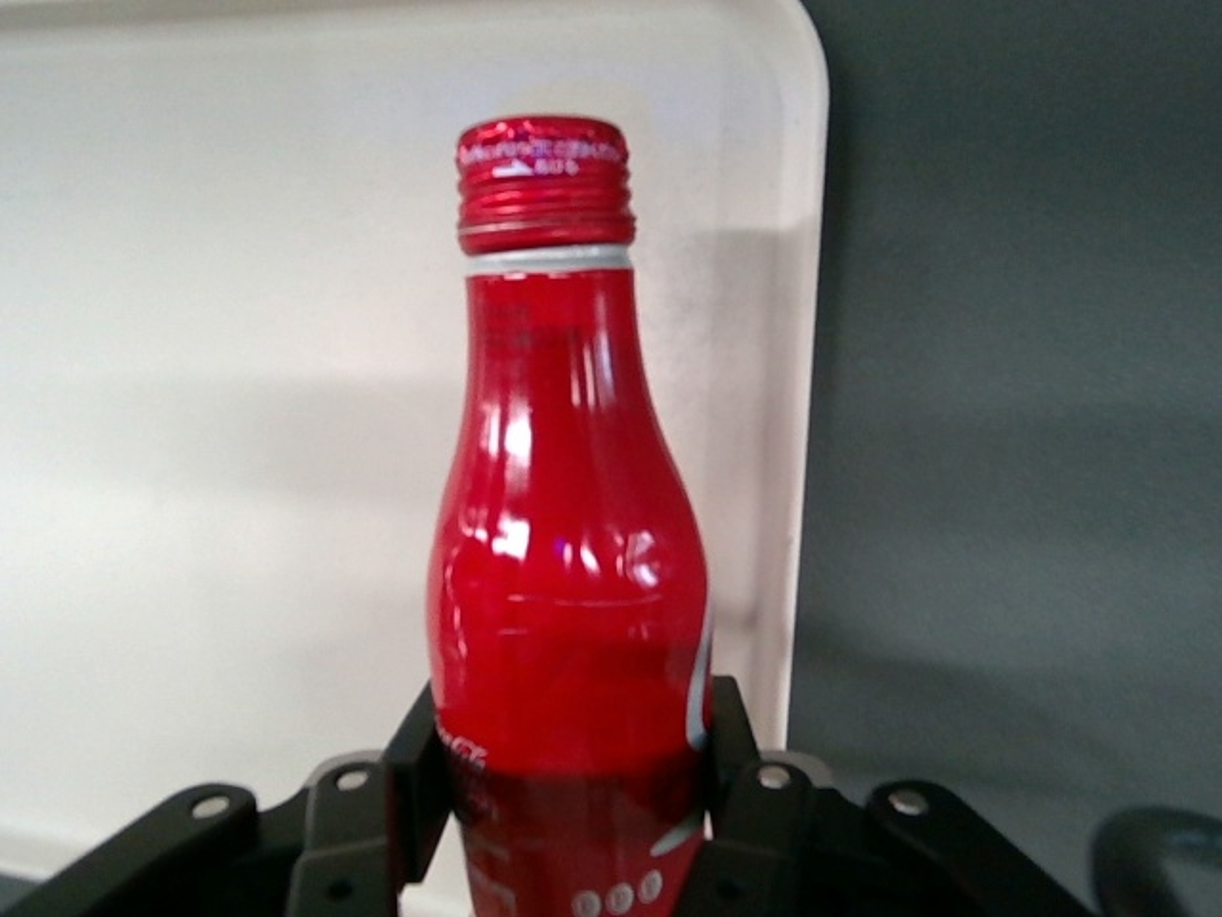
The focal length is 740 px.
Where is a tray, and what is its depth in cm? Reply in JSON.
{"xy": [235, 335], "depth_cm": 21.5}
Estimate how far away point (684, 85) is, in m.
0.182
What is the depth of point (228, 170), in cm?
20.9
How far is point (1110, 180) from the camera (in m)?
0.167
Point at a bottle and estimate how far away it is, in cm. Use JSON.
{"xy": [569, 631], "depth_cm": 10.4}
